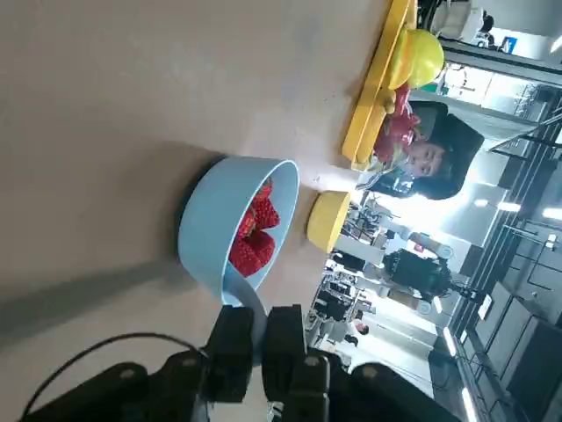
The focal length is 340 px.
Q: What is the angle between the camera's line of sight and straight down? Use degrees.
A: 73°.
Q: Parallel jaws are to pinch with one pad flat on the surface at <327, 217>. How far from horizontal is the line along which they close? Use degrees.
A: 15°.
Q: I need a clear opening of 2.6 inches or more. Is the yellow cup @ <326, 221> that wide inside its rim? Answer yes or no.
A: Yes.
